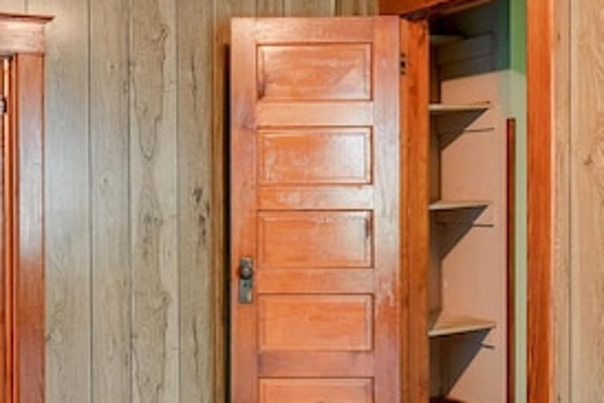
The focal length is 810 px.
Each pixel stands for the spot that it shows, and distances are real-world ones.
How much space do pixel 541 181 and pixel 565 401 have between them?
73 centimetres

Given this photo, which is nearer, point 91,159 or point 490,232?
point 91,159

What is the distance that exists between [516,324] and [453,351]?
474 millimetres

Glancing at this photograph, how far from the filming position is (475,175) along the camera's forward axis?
14.1ft

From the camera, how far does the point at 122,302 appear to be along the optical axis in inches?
136

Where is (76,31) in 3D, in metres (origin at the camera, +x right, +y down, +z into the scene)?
(-0.96, -0.72, 3.34)

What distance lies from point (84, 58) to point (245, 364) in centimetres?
147

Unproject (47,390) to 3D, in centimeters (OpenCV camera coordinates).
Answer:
(-106, 79, 329)

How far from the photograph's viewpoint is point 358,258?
3.45 meters

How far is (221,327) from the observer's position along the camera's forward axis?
367 centimetres

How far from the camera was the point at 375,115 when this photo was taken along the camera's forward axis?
3.44m

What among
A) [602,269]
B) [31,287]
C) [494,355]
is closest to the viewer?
[602,269]

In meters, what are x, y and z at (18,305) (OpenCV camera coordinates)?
(-1.17, 0.43, 3.23)

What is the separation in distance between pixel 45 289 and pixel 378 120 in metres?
1.56

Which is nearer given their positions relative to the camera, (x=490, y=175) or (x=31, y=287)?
(x=31, y=287)

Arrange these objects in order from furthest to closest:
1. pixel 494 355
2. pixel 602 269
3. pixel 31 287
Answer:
pixel 494 355
pixel 31 287
pixel 602 269

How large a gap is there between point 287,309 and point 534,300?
1015mm

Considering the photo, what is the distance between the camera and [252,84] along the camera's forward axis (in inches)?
134

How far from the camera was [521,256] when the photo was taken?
4119mm

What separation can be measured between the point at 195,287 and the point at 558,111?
5.56ft

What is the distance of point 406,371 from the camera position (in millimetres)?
3630

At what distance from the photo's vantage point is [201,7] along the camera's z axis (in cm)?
361
